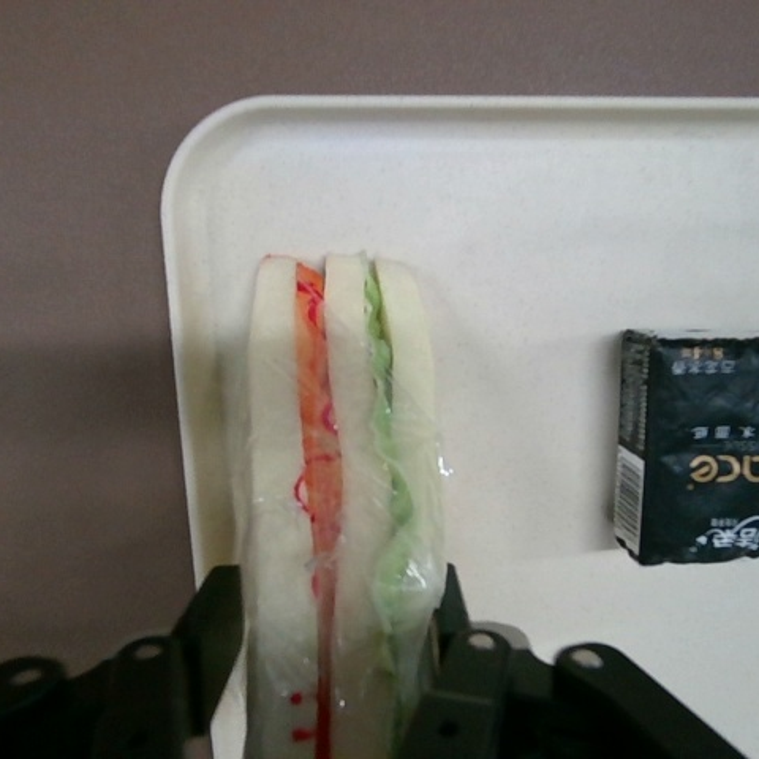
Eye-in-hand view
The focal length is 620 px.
The black box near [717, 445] on the left side of the tool? No.
What's the approach distance from the fingertips to the black box? [inches] Reply in plain English. Projected onto the approach axis, the distance from the fingertips to the black box comes to 1.3 in.
